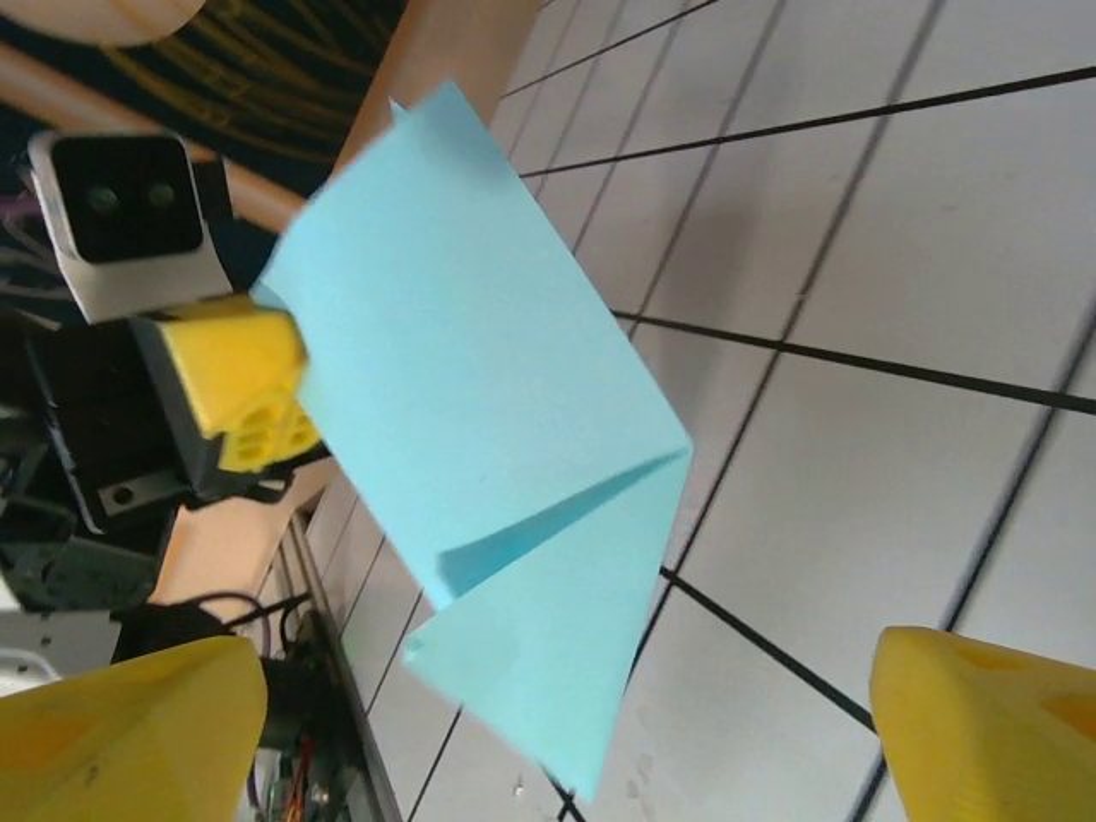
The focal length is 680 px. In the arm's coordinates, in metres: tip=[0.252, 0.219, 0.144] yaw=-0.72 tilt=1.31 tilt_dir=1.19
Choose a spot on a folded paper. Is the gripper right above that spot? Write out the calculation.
Folded paper: at (499, 464)
Going straight down, the gripper lands at: (1007, 783)
Offset right in the picture: about -0.041 m
Offset up in the picture: about 0.063 m
Picture right, in the arm's axes = (cos(yaw), sin(yaw)) = (cos(-0.72), sin(-0.72)) = (0.752, -0.659)
Picture up, in the arm's axes = (-sin(yaw), cos(yaw)) = (0.659, 0.752)
Move = offset right * picture right + offset up * picture up = -0.041 * (0.752, -0.659) + 0.063 * (0.659, 0.752) = (0.011, 0.074) m
Target = tip + move = (0.252, 0.219) + (0.011, 0.074) = (0.263, 0.293) m
Distance to move = sqrt(0.011^2 + 0.074^2) = 0.075 m
Lined up (within 0.02 m)? 0.075 >= 0.02, so no
